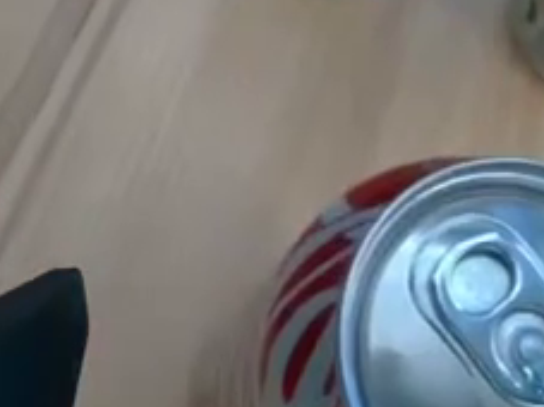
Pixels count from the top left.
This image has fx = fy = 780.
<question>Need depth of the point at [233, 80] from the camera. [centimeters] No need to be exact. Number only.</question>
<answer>24</answer>
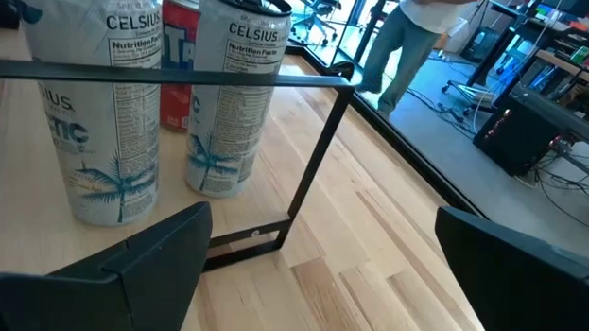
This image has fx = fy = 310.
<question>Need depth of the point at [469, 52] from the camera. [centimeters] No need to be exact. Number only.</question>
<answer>437</answer>
